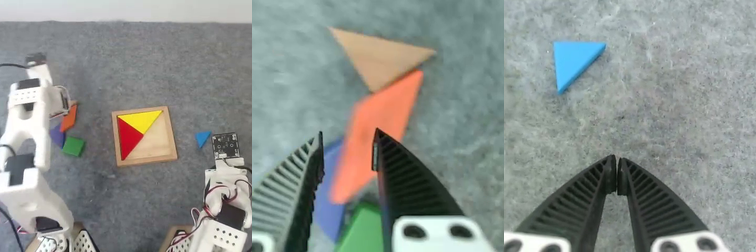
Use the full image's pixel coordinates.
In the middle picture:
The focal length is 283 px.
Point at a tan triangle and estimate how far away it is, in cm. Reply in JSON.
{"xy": [382, 55], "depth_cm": 12.6}
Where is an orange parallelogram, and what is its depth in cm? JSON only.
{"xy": [381, 108], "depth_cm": 12.8}
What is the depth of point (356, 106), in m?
0.14
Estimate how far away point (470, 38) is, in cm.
13.0
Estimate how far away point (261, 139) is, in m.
0.14
